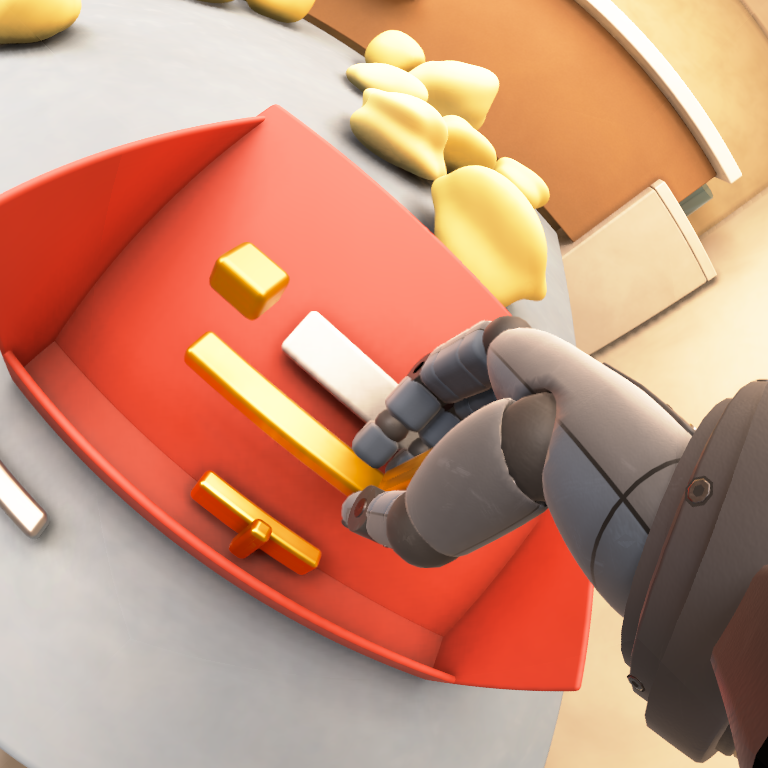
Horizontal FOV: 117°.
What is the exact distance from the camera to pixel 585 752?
1.617 feet

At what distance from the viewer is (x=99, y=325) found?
15.1 centimetres

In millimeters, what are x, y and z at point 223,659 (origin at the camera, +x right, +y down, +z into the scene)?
(-78, 133, 136)

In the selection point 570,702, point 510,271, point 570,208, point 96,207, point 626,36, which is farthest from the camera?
point 570,208

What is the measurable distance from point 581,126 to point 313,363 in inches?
63.24

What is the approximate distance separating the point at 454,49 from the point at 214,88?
1.297m

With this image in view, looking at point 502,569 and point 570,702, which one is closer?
point 502,569

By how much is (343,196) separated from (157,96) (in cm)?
33.7

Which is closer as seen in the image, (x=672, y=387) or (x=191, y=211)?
(x=191, y=211)

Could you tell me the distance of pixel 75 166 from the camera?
8.5 cm

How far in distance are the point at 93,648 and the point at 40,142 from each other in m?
0.364

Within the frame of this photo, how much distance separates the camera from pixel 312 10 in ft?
3.507

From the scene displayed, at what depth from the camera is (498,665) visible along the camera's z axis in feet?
0.522

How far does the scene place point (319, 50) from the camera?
74.3cm

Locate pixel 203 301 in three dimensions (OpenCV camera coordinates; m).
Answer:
(-0.088, -0.040, 0.166)

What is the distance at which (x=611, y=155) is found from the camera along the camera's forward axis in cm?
112.9

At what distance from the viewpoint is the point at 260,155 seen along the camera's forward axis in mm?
170

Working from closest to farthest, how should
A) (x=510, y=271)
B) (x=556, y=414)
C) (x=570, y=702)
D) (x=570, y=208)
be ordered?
(x=556, y=414), (x=510, y=271), (x=570, y=702), (x=570, y=208)

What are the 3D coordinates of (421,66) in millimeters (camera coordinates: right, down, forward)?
(106, -895, 791)

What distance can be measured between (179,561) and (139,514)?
0.098ft

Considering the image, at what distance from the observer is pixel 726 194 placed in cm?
120.6

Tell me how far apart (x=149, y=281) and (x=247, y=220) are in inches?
2.31

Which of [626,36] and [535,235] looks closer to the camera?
[535,235]
